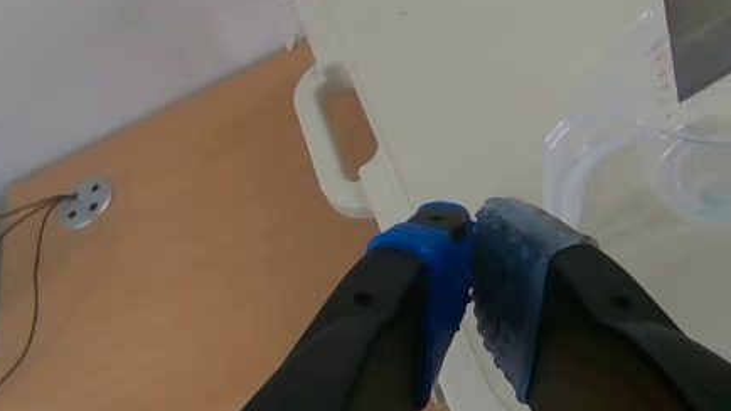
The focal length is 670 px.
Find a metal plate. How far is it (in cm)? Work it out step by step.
Pixel: (95, 194)
Endpoints: (64, 225), (109, 180)
Size in the image = √((109 − 64)² + (225 − 180)²) = 64 px
Real size ≈ 7.4 cm
Distance = focal length × real size ÷ size in the image = 670 × 7.4 ÷ 64 = 77.5 cm
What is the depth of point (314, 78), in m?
0.481
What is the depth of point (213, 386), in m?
0.604
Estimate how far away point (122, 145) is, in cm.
83.7
